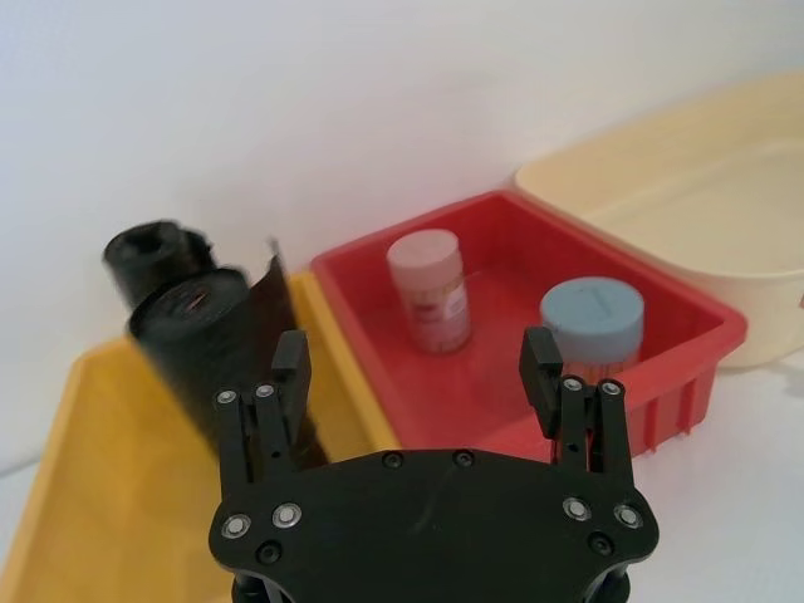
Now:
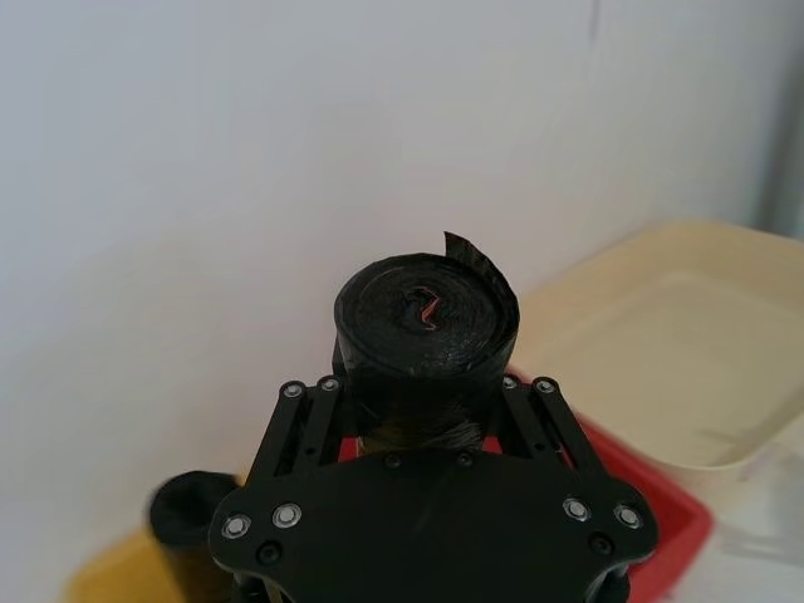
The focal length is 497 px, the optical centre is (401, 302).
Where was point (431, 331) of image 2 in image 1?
moved
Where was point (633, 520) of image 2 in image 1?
on the gripper
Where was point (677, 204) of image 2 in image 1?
out of view
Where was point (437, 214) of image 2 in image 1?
[474, 30]
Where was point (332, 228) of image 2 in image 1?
[349, 27]
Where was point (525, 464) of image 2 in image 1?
on the gripper
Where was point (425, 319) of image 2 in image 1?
moved
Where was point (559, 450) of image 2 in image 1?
on the gripper
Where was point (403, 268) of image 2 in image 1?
moved
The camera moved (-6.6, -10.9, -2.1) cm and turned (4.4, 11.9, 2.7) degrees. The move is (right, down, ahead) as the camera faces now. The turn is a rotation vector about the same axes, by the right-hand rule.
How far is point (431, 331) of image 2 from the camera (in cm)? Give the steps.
Same point in image 1: it moved, so can't triangulate
Depth ≈ 13.7 cm
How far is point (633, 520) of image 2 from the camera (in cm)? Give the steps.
Same point in image 1: it moves with the camera, so can't triangulate
Depth ≈ 10.4 cm
